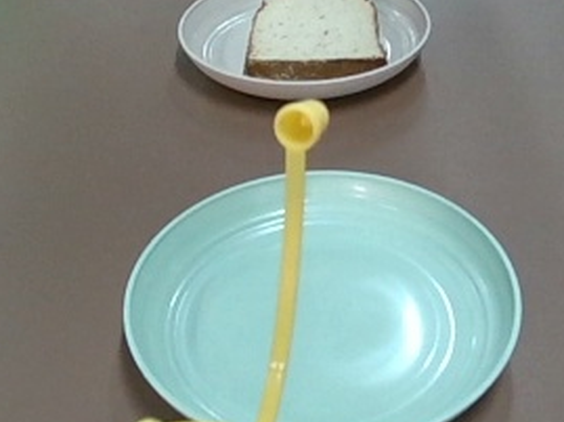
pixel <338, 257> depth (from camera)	45.4 cm
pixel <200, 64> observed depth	60.6 cm
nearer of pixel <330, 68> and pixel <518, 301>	pixel <518, 301>
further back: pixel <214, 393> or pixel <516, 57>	pixel <516, 57>
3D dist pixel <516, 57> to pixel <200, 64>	24.9 cm
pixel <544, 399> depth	37.9 cm
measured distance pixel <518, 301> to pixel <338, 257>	10.6 cm
